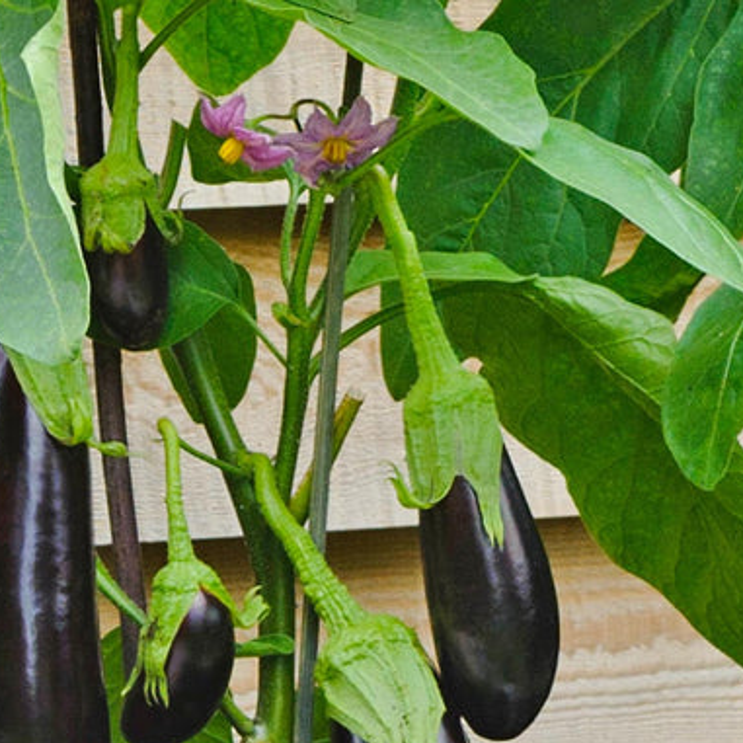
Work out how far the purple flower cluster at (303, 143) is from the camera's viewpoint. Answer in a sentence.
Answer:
The purple flower cluster at (303, 143) is at a depth of 0.945 meters.
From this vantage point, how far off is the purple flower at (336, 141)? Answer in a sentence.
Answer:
From the look of it, the purple flower at (336, 141) is 0.944 meters from the camera.
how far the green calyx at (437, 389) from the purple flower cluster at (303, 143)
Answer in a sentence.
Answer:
Measured point to point, the green calyx at (437, 389) and the purple flower cluster at (303, 143) are 0.099 meters apart.
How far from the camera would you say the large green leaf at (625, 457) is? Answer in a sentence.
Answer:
The large green leaf at (625, 457) sits 1.091 meters from the camera.
